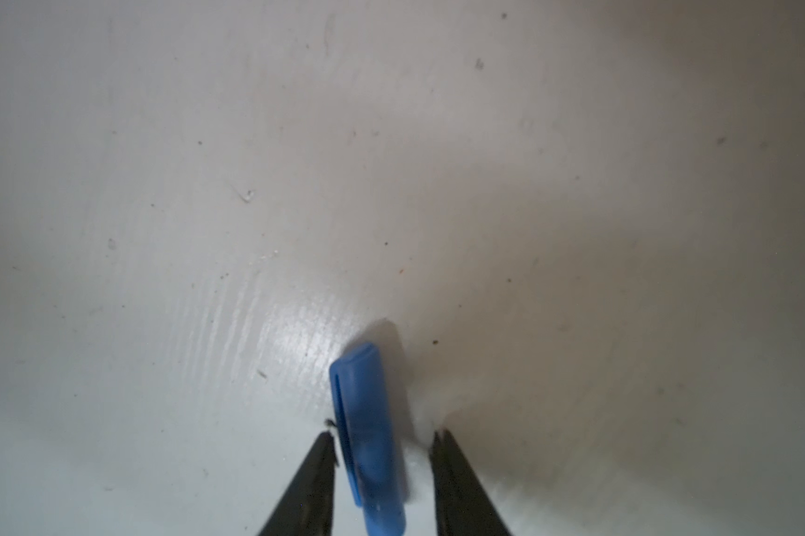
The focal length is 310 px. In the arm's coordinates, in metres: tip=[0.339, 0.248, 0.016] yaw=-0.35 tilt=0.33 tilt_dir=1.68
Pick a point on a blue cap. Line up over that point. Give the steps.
Blue cap: at (364, 411)
Where the gripper would land: (380, 449)
Gap right in the image ~ -0.004 m
Gap up in the image ~ 0.014 m
Image right, in the arm's axes = (cos(yaw), sin(yaw)) = (cos(-0.35), sin(-0.35)) = (0.939, -0.343)
Image up, in the arm's axes = (-sin(yaw), cos(yaw)) = (0.343, 0.939)
Move = gap right * image right + gap up * image up = -0.004 * (0.939, -0.343) + 0.014 * (0.343, 0.939) = (0.001, 0.015) m
Goal = tip + move = (0.339, 0.248) + (0.001, 0.015) = (0.340, 0.263) m
Distance to move = sqrt(0.001**2 + 0.015**2) = 0.015 m
Already lined up (within 0.02 m)? 0.015 < 0.02, so yes
